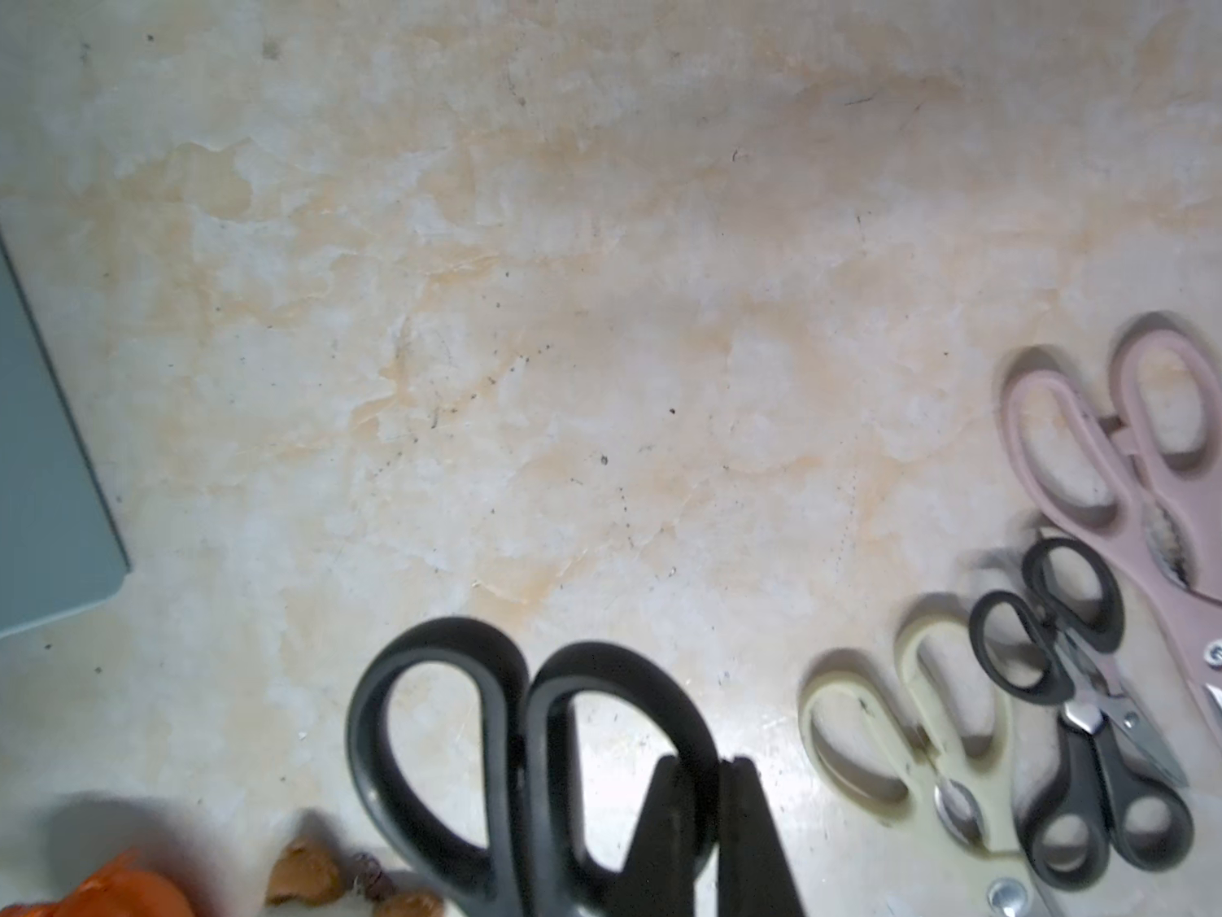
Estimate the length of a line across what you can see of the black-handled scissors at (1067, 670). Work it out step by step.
Physical span ~ 12.7 cm
Endpoints: (1034, 543), (1114, 849)
Apparent span = sqrt((1114 - 1034)**2 + (849 - 543)**2) = 316 px
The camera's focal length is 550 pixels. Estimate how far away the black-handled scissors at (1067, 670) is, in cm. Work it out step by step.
Distance from the camera = focal length * physical span / apparent span = 550 * 12.7 / 316 = 22.1 cm
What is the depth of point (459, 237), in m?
0.219
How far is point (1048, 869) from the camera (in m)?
0.228
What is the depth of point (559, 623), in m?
0.235
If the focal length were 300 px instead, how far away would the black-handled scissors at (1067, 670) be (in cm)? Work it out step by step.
Distance from the camera = focal length * physical span / apparent span = 300 * 12.7 / 316 = 12.1 cm
